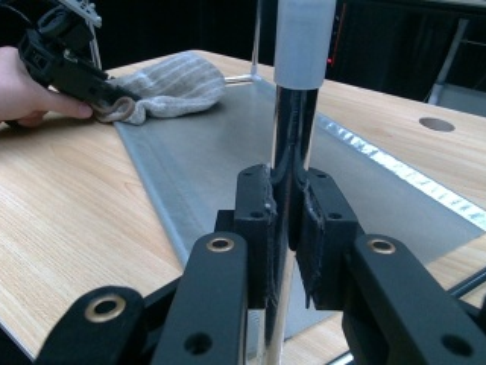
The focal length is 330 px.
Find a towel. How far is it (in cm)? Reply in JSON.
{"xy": [178, 85], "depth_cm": 45.7}
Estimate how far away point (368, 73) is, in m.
1.709
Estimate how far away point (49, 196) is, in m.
0.298
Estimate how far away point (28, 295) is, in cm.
21.4
